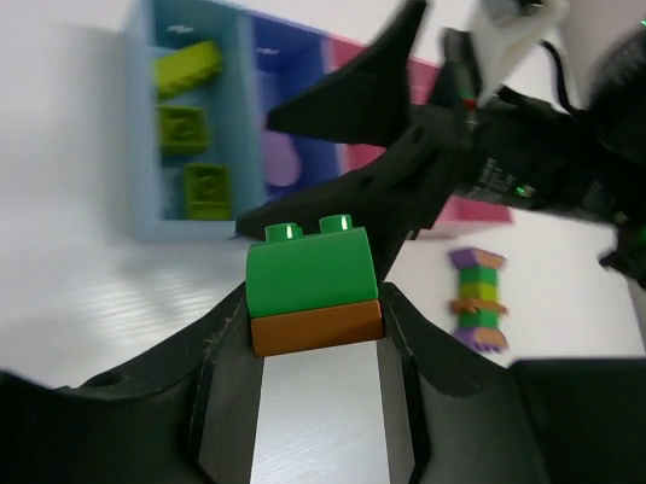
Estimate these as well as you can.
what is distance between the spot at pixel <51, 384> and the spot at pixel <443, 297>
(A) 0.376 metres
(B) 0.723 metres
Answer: (A) 0.376 metres
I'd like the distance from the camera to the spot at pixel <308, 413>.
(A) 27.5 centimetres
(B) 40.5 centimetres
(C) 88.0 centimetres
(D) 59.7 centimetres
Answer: (B) 40.5 centimetres
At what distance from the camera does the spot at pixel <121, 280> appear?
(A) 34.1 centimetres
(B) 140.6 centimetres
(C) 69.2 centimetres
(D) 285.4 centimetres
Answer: (A) 34.1 centimetres
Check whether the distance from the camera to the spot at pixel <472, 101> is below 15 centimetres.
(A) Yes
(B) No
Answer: (B) No
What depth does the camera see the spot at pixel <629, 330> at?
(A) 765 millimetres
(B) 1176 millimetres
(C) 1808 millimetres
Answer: (A) 765 millimetres
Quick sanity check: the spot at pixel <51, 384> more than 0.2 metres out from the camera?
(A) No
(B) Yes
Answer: (B) Yes
